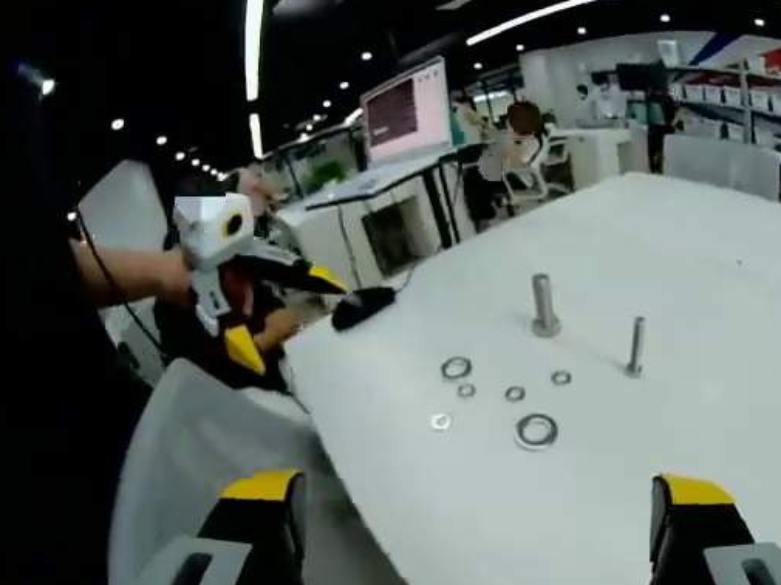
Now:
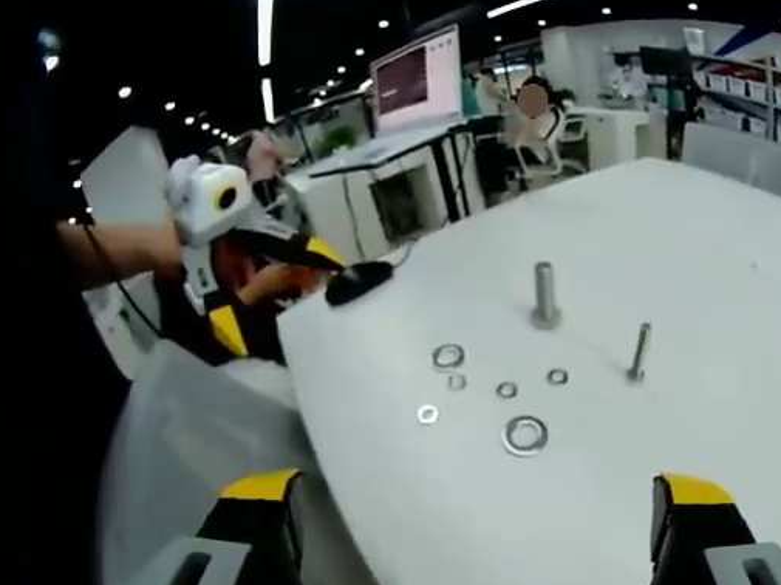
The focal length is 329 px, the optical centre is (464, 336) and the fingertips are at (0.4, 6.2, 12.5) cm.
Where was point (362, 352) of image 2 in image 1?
[372, 370]
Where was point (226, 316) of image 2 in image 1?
[242, 335]
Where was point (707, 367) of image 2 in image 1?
[701, 359]
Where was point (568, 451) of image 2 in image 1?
[575, 447]
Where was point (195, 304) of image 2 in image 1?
[208, 325]
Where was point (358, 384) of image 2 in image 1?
[370, 399]
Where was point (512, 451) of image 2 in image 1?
[525, 446]
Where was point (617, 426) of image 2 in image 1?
[620, 418]
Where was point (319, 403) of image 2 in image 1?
[334, 418]
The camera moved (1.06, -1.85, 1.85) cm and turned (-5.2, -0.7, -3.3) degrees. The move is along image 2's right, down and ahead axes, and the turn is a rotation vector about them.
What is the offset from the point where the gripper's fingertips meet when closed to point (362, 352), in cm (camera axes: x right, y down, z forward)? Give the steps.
In image 1: (372, 370)
Lens distortion: small
Without the rotation = (372, 370) rotated by (5.2, 0.7, 3.3) degrees = (376, 335)
Shift in y = 335 − 352 = -17 px
Pixels from centre = 335 − 336 = -1 px
Depth = (focal length × move down − pixels from centre × move ahead) ÷ shift = (329 × (-1.85) − (-1) × 1.85) ÷ (-17) = (-608.65 − (-1.85)) ÷ (-17) = -606.8 ÷ (-17) = 35.7 cm
Right of the camera ≈ -11.4 cm
Down from the camera ≈ 1.7 cm
Offset = (right, down, depth) − fingertips = (-11.4, 1.7, 35.7) − (0.4, 6.2, 12.5) = (-11.8, -4.5, 23.2) cm
Between the fingers? no
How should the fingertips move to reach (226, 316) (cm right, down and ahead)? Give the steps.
In image 1: (242, 335)
Lens distortion: noticeable, but triangulation still works here
Without the rotation = (242, 335) rotated by (5.2, 0.7, 3.3) degrees = (248, 293)
Shift in y = 293 − 316 = -23 px
Pixels from centre = 293 − 336 = -43 px
Depth = (focal length × move down − pixels from centre × move ahead) ÷ shift = (329 × (-1.85) − (-43) × 1.85) ÷ (-23) = (-608.65 − (-79.55)) ÷ (-23) = -529.1 ÷ (-23) = 23.0 cm
Right of the camera ≈ -20.6 cm
Down from the camera ≈ -1.7 cm
Offset = (right, down, depth) − fingertips = (-20.6, -1.7, 23.0) − (0.4, 6.2, 12.5) = (-21.0, -7.9, 10.5) cm
Between the fingers? no
